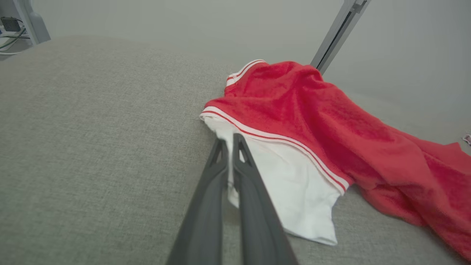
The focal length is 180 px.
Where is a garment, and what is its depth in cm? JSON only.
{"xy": [288, 109], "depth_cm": 20.4}
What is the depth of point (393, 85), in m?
0.654
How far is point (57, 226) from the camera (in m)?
0.112
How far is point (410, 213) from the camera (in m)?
0.162
